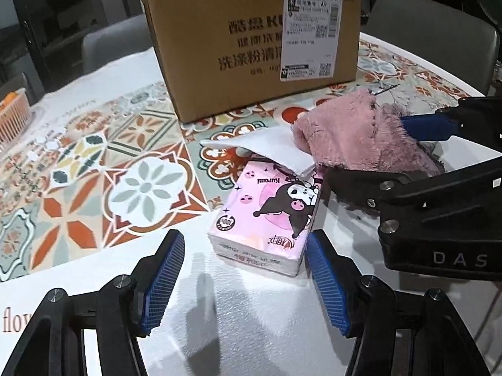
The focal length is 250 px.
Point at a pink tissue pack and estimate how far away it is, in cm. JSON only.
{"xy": [262, 225], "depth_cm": 12.6}
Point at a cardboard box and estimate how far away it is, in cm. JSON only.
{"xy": [216, 22], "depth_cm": 18.8}
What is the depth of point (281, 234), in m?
0.121
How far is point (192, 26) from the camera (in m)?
0.183
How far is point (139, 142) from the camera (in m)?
0.246
